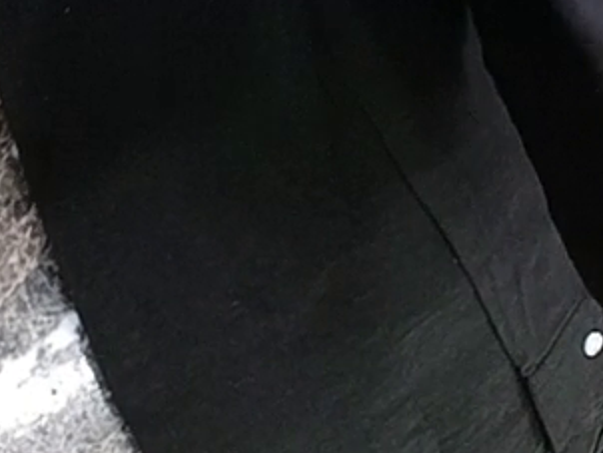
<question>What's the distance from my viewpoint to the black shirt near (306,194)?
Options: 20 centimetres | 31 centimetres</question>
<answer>20 centimetres</answer>
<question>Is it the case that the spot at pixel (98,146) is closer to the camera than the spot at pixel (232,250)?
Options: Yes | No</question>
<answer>Yes</answer>
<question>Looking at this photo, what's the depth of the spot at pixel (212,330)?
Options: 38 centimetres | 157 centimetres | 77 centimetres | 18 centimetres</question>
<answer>18 centimetres</answer>
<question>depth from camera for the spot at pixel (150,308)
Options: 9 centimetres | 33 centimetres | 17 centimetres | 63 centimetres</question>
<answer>17 centimetres</answer>
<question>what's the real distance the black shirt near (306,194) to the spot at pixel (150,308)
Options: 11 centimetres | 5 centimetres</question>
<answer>5 centimetres</answer>
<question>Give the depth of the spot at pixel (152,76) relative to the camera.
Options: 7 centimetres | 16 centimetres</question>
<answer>16 centimetres</answer>
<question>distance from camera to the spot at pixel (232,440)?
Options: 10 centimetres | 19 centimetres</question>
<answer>19 centimetres</answer>
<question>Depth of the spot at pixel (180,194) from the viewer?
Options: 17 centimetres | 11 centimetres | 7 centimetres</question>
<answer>17 centimetres</answer>
